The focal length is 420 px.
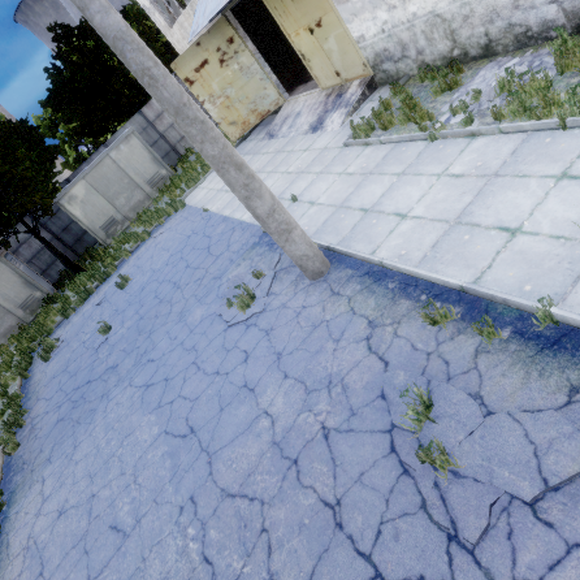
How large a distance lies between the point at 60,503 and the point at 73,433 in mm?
1885

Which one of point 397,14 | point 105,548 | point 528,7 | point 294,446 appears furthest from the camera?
point 397,14

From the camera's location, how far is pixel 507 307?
4.81 meters

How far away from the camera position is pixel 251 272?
28.5 ft

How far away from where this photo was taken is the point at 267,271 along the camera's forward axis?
8.87 m

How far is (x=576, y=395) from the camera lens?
3.83 metres

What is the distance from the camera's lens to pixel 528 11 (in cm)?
779

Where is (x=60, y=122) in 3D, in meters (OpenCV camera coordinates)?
(-16.74, -12.22, 28.88)

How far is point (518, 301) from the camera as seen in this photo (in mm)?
4610

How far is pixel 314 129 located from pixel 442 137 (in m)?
6.09

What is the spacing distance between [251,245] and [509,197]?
594 centimetres

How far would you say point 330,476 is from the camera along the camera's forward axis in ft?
15.7

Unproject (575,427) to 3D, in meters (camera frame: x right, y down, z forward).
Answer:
(2.32, 1.11, 3.59)

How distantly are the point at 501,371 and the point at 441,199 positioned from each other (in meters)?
3.37

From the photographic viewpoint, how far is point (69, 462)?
28.4 ft

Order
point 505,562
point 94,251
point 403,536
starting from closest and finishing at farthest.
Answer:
point 505,562 < point 403,536 < point 94,251

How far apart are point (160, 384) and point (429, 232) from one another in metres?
5.90

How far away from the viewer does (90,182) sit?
2041cm

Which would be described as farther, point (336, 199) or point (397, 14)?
point (397, 14)

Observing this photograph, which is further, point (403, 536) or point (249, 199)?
point (249, 199)

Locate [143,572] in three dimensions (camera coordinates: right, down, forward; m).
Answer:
(-1.90, 3.63, 5.50)

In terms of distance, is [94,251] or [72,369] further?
[94,251]

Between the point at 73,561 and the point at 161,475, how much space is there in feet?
6.13
